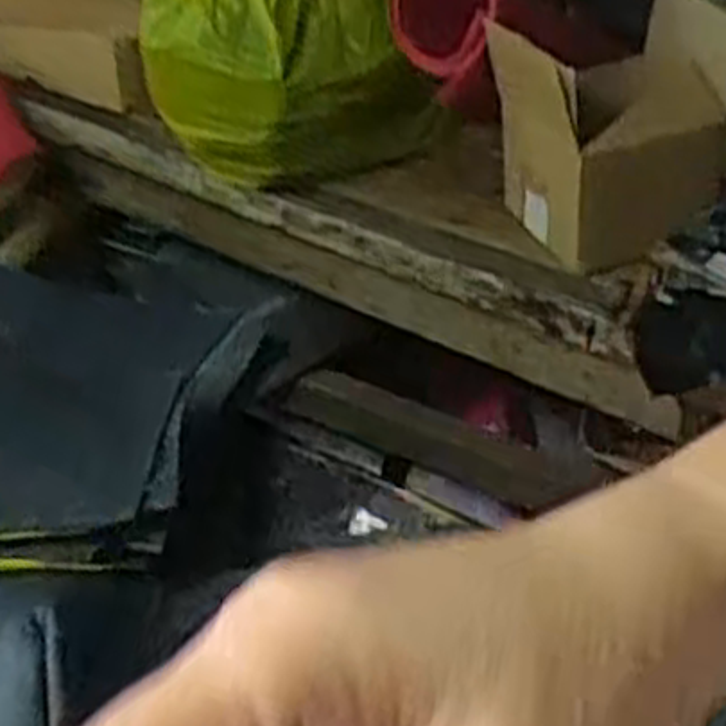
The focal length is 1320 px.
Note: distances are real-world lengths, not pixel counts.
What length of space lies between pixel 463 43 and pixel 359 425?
1.602 ft

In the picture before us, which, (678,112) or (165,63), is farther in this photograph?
(165,63)

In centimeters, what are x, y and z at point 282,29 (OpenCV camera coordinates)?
(-6.4, -26.7, 109.1)

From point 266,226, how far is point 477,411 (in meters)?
0.293

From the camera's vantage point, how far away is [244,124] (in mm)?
1116

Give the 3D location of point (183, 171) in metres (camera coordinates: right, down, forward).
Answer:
(-0.171, -0.183, 1.296)

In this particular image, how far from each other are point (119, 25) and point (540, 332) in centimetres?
50.3

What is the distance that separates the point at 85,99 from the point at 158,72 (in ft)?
0.907

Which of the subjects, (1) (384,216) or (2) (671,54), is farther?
(1) (384,216)

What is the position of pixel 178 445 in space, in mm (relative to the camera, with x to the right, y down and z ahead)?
(-61, 27, 439)

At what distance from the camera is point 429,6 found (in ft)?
3.445

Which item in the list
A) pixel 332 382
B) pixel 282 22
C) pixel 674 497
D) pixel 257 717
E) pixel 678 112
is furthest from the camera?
pixel 332 382

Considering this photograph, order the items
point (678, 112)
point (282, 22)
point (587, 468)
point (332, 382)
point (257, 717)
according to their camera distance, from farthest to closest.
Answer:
point (332, 382), point (587, 468), point (282, 22), point (678, 112), point (257, 717)

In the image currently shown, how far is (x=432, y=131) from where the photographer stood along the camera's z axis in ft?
3.816

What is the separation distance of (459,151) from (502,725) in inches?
39.70

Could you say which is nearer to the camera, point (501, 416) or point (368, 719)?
point (368, 719)

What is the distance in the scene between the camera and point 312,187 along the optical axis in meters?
1.195

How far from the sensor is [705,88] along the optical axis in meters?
0.992

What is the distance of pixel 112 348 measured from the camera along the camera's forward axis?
19.40 inches

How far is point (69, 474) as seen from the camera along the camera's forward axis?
1.366ft

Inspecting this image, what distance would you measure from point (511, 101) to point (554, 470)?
36.7 cm

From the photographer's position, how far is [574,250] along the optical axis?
41.00 inches

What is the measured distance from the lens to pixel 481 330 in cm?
111.0
